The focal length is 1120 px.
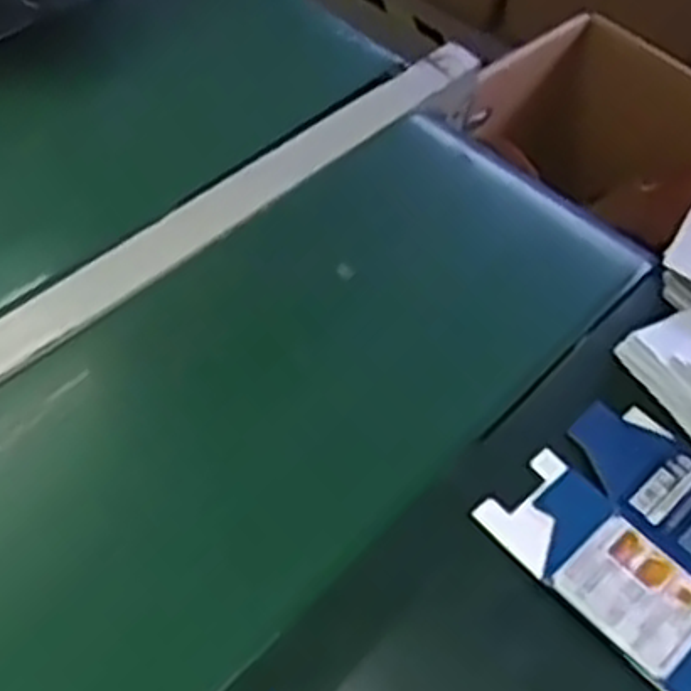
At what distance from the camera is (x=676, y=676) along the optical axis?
2.182 ft

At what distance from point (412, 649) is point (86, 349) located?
0.279 m

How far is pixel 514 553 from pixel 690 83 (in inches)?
32.51

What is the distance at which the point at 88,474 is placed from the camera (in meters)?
0.697

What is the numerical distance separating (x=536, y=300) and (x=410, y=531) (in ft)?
0.798

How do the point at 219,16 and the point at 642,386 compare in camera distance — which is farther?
the point at 219,16

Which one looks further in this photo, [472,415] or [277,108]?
[277,108]

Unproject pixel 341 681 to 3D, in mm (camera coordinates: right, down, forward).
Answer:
(-3, 185, 647)

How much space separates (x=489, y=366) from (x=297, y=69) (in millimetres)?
416

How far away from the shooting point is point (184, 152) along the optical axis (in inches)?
43.77

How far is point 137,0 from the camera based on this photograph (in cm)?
103.7

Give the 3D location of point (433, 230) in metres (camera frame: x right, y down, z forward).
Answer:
(0.069, -0.092, 0.874)

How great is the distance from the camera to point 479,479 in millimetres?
726

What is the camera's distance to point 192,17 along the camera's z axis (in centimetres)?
104.7

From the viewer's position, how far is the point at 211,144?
1106 mm

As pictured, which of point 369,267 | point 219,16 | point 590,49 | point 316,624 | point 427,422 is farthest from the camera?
point 590,49

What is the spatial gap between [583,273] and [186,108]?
17.35 inches

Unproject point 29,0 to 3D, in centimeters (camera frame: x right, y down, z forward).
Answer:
(-24.7, -26.8, 84.2)

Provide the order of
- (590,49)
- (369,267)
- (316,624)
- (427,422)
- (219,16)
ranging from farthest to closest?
(590,49) > (219,16) > (369,267) > (427,422) > (316,624)

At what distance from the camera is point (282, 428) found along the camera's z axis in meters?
0.723

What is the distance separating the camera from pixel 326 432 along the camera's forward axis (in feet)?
2.398

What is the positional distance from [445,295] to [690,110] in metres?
0.632
